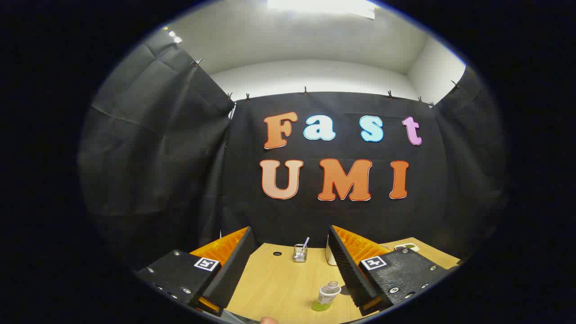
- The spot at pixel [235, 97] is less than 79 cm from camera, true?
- Nope.
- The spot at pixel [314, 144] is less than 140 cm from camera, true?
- Yep.
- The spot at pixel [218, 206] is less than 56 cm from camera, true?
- Nope.
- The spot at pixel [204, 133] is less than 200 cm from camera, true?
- Yep.
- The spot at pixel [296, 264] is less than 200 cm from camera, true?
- Yep.
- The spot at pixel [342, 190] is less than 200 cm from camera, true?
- Yep.
